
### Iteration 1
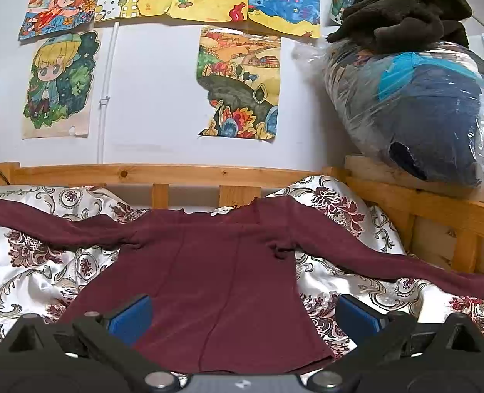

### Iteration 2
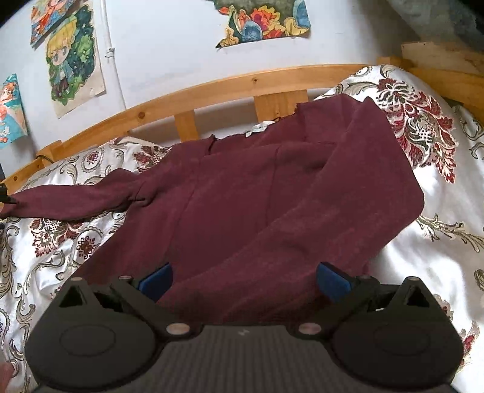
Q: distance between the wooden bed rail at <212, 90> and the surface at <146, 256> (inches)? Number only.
14.9
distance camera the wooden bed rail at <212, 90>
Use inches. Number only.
17.8
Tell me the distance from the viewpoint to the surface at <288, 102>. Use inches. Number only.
17.7
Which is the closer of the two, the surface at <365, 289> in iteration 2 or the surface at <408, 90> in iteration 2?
surface at <365, 289> in iteration 2
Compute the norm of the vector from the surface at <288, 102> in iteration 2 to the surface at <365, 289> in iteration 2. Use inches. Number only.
18.2
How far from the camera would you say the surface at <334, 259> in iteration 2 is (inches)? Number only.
7.6
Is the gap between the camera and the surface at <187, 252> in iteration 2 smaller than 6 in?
No
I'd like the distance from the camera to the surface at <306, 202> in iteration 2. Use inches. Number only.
10.0
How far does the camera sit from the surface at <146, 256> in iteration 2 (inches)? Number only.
10.5
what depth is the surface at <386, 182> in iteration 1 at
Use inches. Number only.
26.9
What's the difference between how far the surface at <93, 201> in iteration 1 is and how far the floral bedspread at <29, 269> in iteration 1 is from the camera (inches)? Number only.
12.0
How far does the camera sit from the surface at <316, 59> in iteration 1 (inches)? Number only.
33.5
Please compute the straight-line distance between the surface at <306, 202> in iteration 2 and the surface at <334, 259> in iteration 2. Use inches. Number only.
3.2
